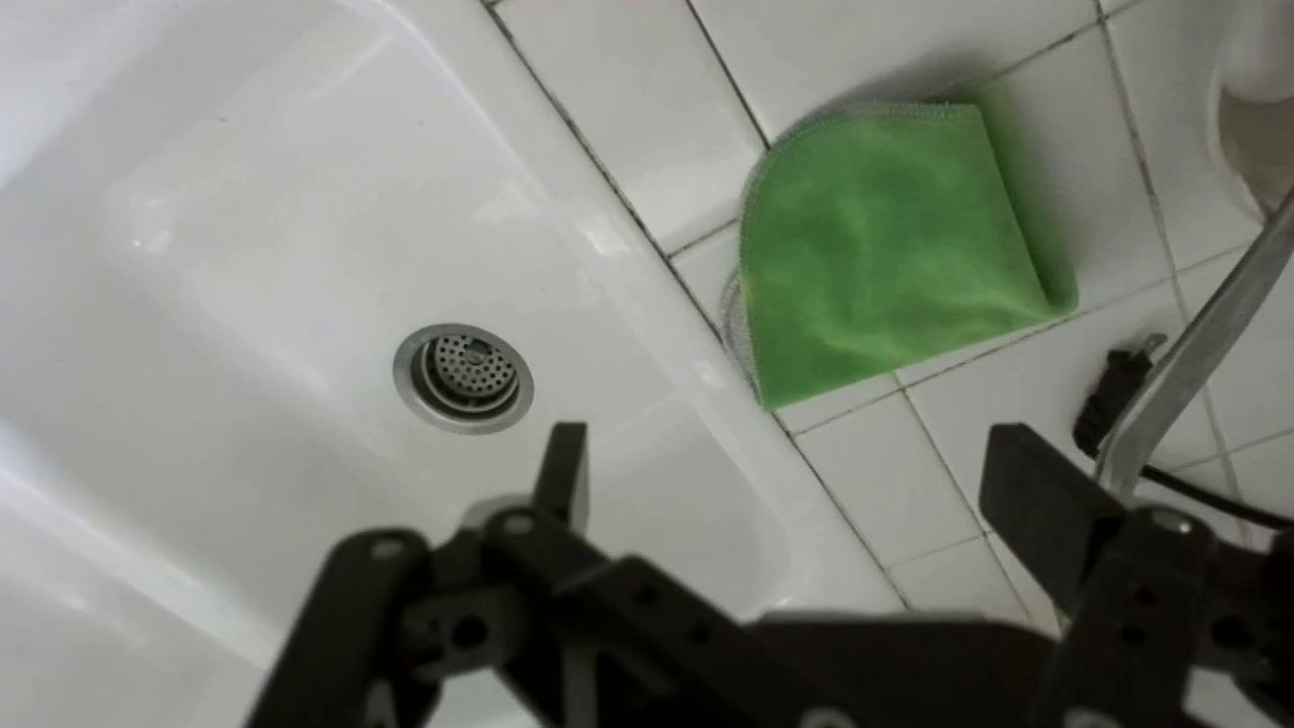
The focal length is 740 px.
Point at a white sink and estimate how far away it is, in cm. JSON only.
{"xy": [253, 264], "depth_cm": 52.2}
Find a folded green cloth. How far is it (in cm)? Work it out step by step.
Location: (891, 253)
Opposite edges: (727, 286), (1008, 194)
Apparent size = √((1008 − 727)² + (286 − 194)²) = 296 px
Physical size ≈ 10.6 cm
Depth = focal length × physical size ÷ apparent size = 740 × 10.6 ÷ 296 = 26.5 cm
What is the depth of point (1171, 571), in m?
0.10
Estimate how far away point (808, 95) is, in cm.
26.0
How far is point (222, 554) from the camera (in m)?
0.50
